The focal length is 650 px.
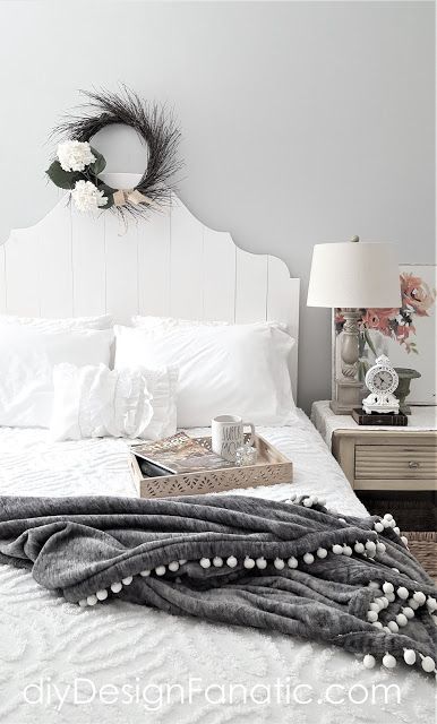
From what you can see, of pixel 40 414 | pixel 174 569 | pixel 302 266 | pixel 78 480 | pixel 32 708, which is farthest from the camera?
pixel 302 266

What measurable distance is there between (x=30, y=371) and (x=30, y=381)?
40 millimetres

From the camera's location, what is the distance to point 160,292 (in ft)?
9.29

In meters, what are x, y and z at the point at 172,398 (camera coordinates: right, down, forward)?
(-0.16, 0.13, 2.34)

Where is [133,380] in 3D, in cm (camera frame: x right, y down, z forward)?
(-30, 7, 229)

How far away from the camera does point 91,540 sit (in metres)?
1.27

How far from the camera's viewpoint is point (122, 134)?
278 cm

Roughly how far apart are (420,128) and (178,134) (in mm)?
1043

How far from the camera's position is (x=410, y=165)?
9.25ft

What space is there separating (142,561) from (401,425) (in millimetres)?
1562

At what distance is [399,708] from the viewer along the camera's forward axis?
3.09 feet

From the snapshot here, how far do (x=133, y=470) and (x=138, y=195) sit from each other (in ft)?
4.35

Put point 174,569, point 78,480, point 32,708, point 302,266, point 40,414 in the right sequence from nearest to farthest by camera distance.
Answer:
point 32,708
point 174,569
point 78,480
point 40,414
point 302,266

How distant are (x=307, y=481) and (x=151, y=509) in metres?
0.60

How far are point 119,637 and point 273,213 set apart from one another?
212 cm

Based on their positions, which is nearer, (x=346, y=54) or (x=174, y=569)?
(x=174, y=569)

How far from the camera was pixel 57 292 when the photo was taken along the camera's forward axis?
282cm

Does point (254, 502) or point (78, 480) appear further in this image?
point (78, 480)

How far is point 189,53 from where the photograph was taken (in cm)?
275

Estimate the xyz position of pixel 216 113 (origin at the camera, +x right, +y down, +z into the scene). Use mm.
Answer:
(-7, -1062, 2781)

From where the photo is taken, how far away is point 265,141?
110 inches

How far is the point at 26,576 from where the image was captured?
1266 mm
